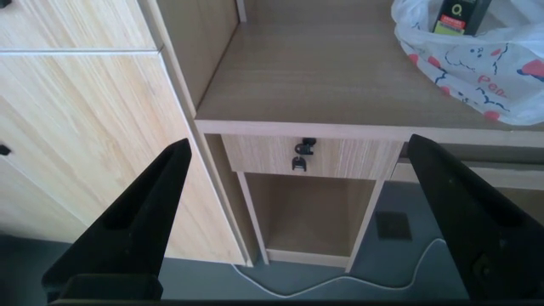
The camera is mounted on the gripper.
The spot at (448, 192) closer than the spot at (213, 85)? yes
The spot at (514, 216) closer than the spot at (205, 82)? yes
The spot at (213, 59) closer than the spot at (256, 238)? yes
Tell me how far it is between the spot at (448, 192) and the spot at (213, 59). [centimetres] 42.9 cm
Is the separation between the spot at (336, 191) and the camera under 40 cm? no
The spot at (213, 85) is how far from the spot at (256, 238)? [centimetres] 53.4 cm
